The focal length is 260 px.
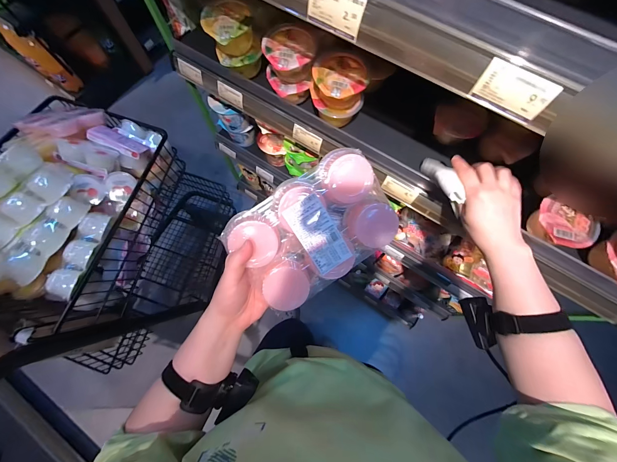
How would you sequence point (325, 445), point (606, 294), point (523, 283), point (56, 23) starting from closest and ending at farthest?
point (325, 445) → point (523, 283) → point (606, 294) → point (56, 23)

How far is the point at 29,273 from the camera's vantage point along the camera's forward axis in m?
0.527

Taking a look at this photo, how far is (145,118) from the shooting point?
2.016 m

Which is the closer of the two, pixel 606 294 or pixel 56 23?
pixel 606 294

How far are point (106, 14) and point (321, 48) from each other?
216.8 centimetres

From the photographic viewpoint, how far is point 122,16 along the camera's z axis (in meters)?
1.794

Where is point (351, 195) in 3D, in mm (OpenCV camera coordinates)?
(50, -42, 308)

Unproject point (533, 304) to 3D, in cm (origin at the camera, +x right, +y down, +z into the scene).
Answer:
(28.4, 9.3, 33.3)

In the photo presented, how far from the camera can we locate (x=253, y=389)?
353mm

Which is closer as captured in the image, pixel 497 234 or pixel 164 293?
pixel 497 234

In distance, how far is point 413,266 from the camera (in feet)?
2.538

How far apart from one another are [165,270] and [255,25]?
1.221m

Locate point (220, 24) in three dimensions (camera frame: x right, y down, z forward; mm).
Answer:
(-146, -346, 440)

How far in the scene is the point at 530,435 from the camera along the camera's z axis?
27.5 centimetres

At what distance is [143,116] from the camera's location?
6.588 ft

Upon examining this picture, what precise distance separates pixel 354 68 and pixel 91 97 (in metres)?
2.230

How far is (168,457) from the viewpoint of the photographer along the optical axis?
0.890 feet

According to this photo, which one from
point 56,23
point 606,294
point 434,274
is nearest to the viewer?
point 606,294

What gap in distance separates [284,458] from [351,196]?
0.896ft

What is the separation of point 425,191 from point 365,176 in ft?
0.773

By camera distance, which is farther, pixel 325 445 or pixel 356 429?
pixel 356 429

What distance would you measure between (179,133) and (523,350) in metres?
2.404

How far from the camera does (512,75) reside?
0.819 feet
